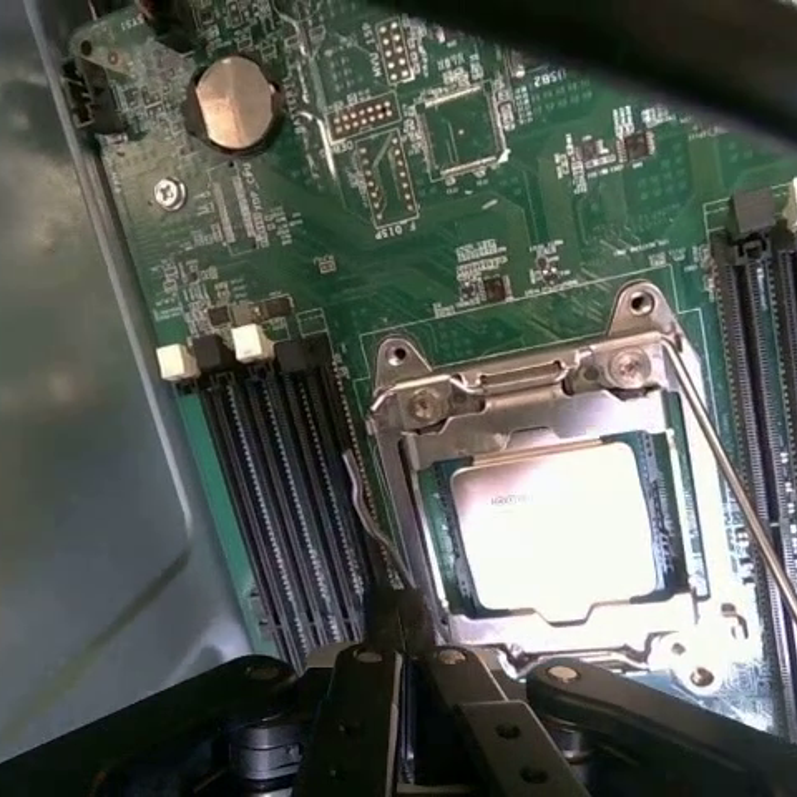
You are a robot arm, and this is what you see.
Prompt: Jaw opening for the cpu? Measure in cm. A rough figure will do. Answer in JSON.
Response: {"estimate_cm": 4}

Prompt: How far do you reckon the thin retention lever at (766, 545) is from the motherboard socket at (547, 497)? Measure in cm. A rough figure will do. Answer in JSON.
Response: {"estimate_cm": 4}

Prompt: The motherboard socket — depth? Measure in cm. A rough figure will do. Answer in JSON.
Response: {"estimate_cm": 15}

